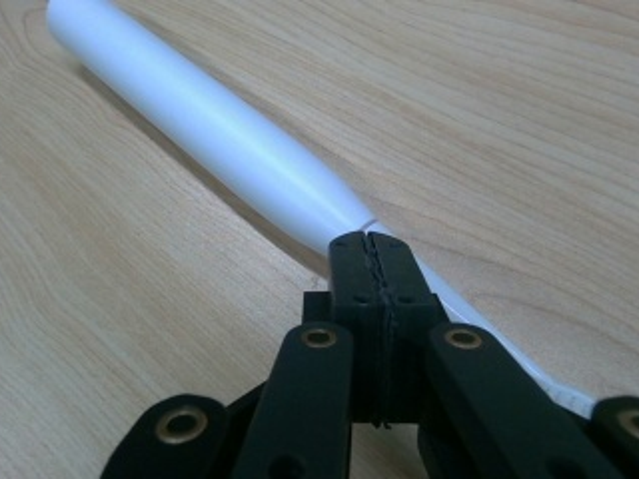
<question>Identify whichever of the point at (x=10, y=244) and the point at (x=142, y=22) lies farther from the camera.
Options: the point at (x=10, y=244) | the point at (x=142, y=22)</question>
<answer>the point at (x=142, y=22)</answer>
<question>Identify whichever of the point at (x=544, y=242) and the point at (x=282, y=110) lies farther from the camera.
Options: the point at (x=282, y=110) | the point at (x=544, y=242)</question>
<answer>the point at (x=282, y=110)</answer>
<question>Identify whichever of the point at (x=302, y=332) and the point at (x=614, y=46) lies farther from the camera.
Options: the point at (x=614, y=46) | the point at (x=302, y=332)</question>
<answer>the point at (x=614, y=46)</answer>
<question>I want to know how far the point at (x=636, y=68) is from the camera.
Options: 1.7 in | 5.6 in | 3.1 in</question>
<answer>5.6 in</answer>
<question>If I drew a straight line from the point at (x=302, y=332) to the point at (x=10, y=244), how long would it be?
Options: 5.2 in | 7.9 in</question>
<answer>5.2 in</answer>
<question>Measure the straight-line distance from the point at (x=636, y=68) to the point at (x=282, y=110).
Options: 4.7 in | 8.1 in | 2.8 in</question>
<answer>4.7 in</answer>
